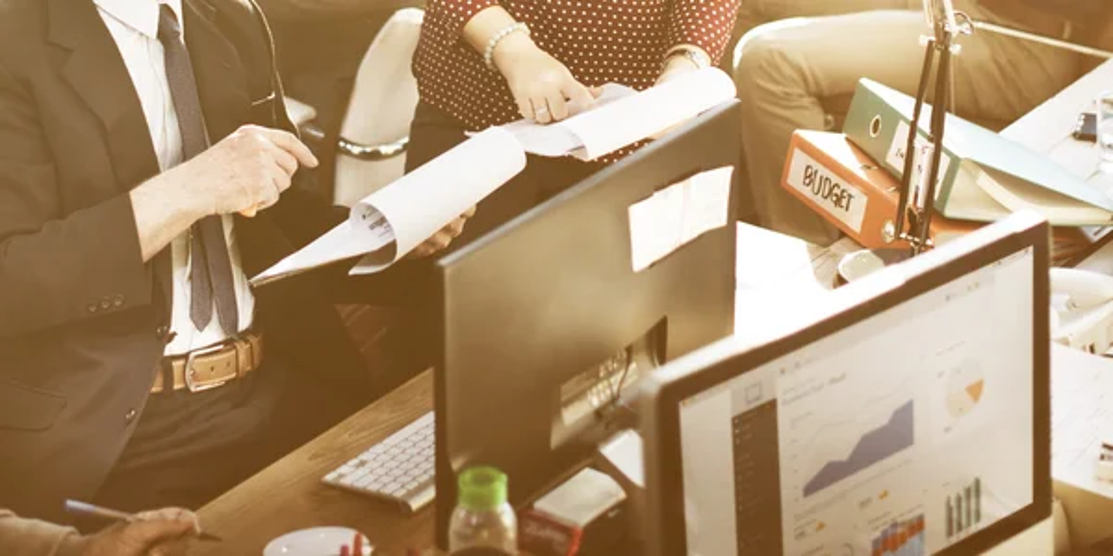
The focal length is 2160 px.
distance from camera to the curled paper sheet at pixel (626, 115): 7 feet
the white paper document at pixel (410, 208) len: 1 foot
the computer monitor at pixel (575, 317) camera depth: 6 feet
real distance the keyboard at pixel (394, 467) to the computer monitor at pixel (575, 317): 1 foot
